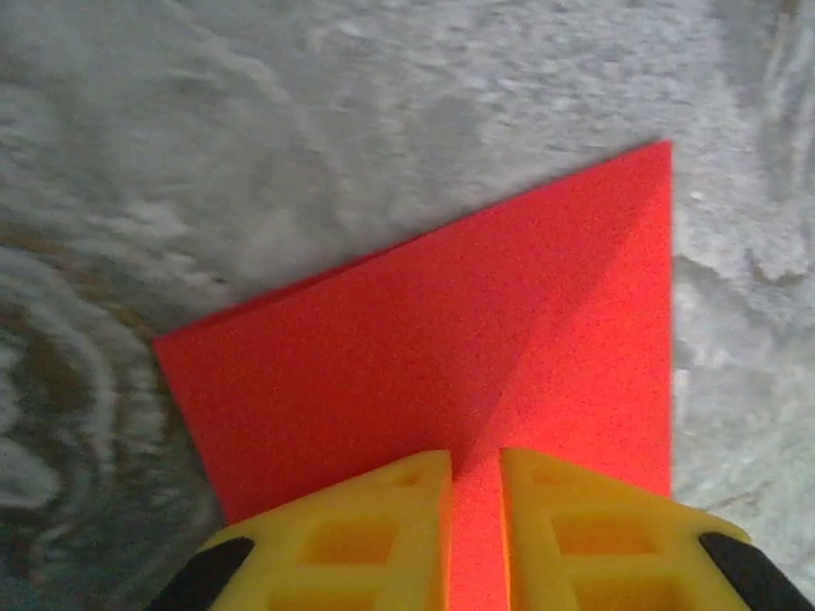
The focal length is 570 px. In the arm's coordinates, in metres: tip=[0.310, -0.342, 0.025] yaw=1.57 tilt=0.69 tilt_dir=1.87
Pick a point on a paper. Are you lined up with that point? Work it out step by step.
Paper: pixel (429, 337)
Going straight down, the gripper lands at: (453, 464)
Error right in the picture ≈ -0.004 m
Error up in the picture ≈ 0.025 m
Picture right, in the arm's axes = (cos(yaw), sin(yaw)) = (cos(1.57), sin(1.57)) = (0.001, 1.000)
Picture up, in the arm's axes = (-sin(yaw), cos(yaw)) = (-1.000, 0.001)
Move = error right × picture right + error up × picture up = -0.004 × (0.001, 1.000) + 0.025 × (-1.000, 0.001) = (-0.025, -0.004) m
Goal = tip + move = (0.310, -0.342) + (-0.025, -0.004) = (0.285, -0.346) m
Length of the move = √((-0.025)² + (-0.004)²) = 0.025 m
Lined up (within 0.02 m)? 0.025 ≥ 0.02, so no
